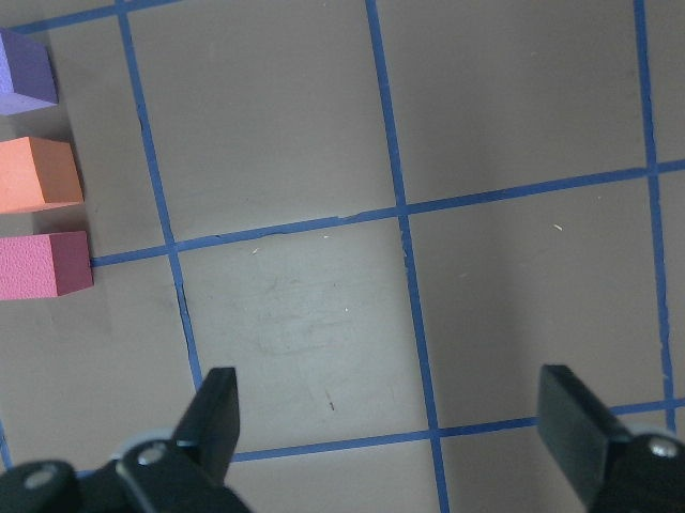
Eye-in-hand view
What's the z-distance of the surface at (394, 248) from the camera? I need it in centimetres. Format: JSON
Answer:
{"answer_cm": 50.1}
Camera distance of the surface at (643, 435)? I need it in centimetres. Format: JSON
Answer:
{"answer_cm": 10.5}
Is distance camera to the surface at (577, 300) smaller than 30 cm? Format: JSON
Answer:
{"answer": false}
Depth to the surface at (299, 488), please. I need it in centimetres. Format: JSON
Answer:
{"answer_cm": 54.5}
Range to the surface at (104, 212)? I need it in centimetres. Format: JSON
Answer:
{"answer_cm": 51.4}
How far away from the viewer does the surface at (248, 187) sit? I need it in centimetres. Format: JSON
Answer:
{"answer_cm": 50.1}
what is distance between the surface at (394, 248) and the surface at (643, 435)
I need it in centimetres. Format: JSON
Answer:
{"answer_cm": 39.9}
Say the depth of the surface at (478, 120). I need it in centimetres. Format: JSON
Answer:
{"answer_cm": 47.8}
